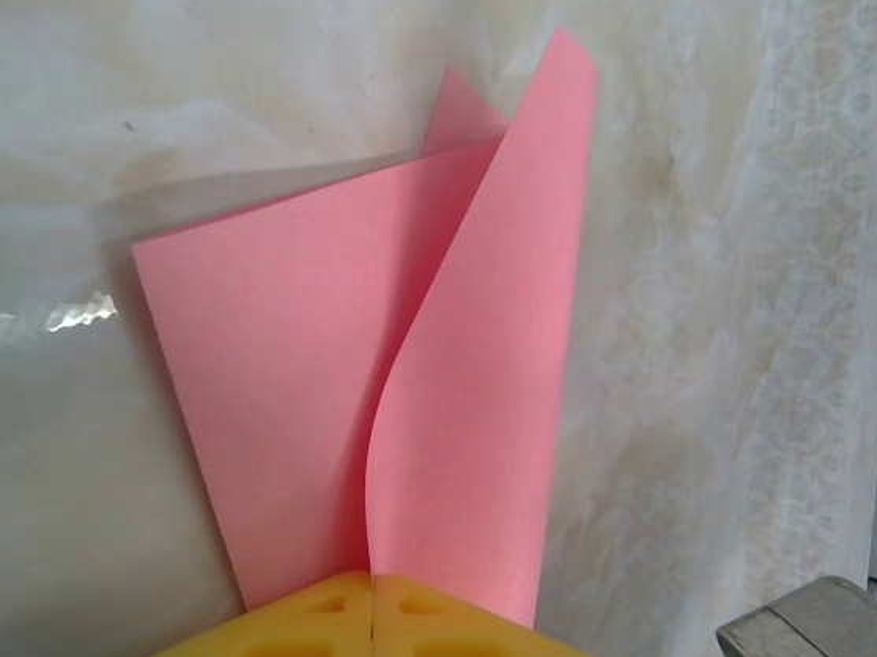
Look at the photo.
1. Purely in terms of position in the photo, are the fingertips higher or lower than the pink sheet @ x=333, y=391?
lower
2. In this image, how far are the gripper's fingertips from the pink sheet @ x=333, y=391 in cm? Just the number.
3.5
